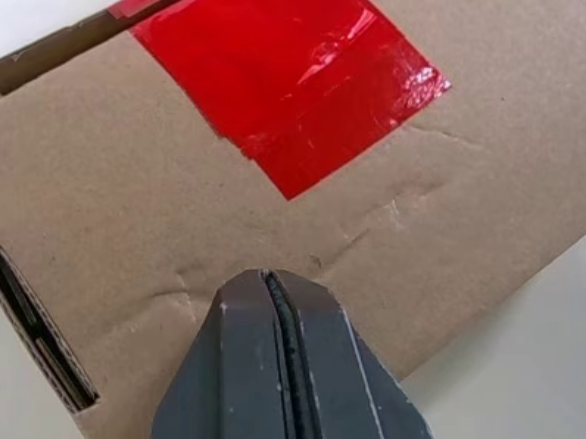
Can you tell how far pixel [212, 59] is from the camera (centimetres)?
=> 12.1
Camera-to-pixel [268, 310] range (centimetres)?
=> 7.4
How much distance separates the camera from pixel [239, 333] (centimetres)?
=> 6.9
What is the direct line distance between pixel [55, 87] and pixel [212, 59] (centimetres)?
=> 3.3
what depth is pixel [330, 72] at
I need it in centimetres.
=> 12.5
